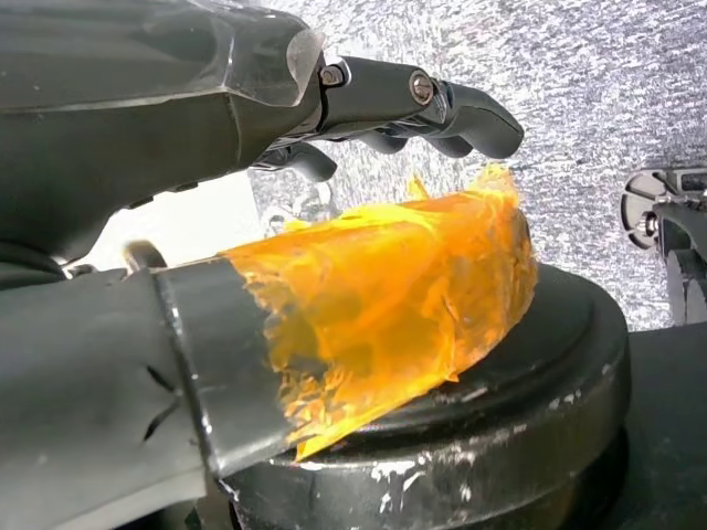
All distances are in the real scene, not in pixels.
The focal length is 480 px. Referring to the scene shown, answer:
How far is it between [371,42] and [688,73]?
45.7cm

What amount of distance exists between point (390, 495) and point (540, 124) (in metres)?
0.587

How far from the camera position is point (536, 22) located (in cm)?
54.1

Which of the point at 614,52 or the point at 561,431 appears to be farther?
the point at 614,52

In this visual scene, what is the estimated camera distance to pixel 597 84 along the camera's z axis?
51.1cm

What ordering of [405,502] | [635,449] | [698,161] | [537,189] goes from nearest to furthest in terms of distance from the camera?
[405,502] < [635,449] < [698,161] < [537,189]

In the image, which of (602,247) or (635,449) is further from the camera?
(602,247)

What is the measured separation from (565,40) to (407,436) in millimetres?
573

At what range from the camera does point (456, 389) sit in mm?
87

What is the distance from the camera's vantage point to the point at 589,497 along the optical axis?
99mm

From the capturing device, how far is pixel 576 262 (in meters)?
0.602

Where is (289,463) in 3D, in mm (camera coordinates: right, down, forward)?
(-11, 36, 86)

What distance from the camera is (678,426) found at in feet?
0.391

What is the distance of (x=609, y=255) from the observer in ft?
1.849

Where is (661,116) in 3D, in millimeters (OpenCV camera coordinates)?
(320, -155, 471)

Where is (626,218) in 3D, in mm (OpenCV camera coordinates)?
(308, -53, 513)

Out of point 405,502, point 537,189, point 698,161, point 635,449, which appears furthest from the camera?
point 537,189

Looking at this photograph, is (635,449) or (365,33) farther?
(365,33)

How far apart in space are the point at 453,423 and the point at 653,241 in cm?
52.3

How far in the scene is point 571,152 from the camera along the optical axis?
1.830 ft

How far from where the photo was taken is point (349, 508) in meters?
0.083

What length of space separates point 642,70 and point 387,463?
21.44 inches

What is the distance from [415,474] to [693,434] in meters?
0.085
